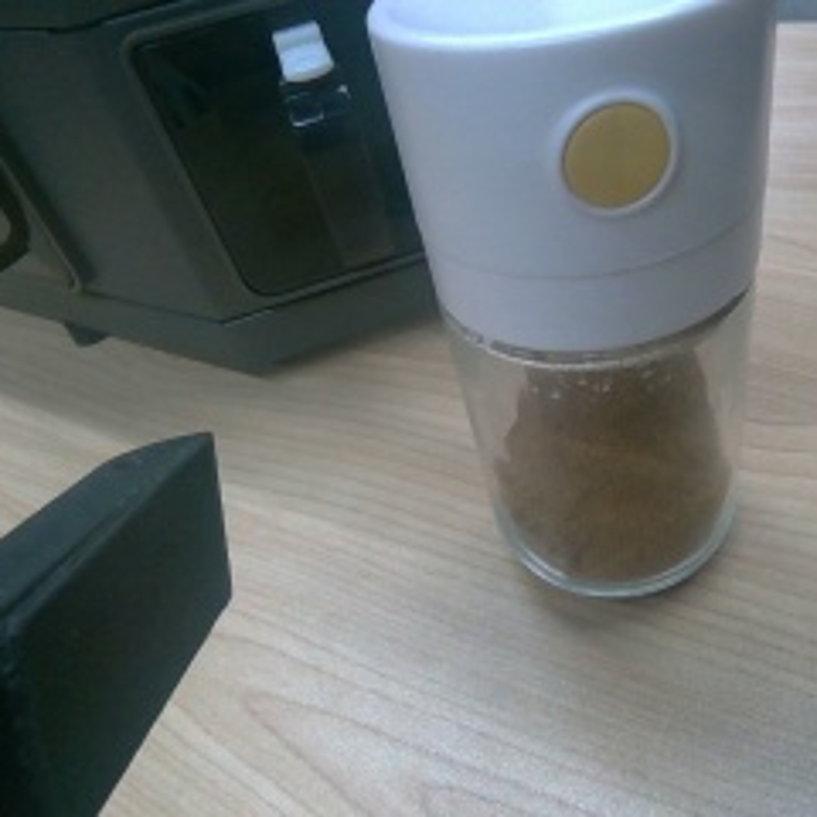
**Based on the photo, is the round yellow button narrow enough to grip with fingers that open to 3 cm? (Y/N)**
Y

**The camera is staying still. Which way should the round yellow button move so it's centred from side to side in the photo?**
Left

